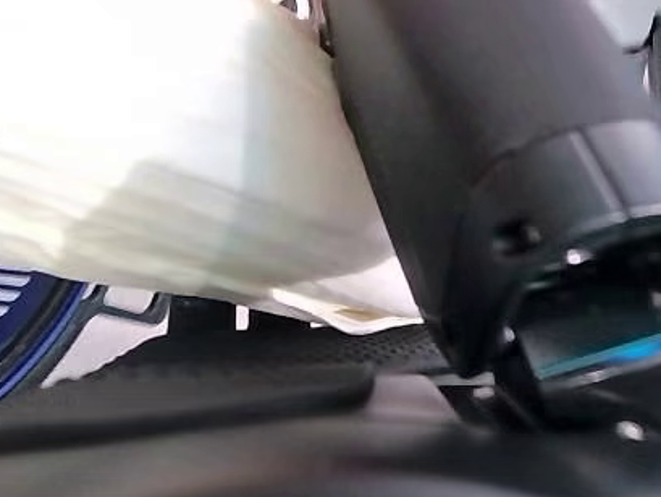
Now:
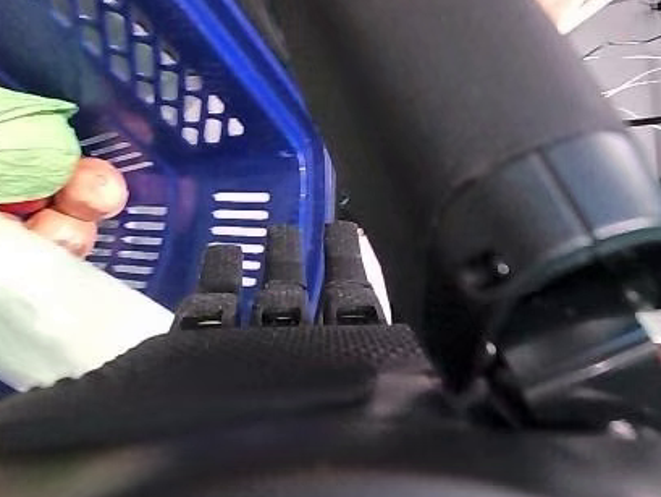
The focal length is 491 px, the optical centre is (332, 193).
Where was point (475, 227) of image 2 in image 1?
on the gripper
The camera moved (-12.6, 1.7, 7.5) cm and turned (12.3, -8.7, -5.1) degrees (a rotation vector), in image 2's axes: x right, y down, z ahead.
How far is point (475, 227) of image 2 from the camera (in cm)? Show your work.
In image 1: it moves with the camera, so can't triangulate
Depth ≈ 5.6 cm
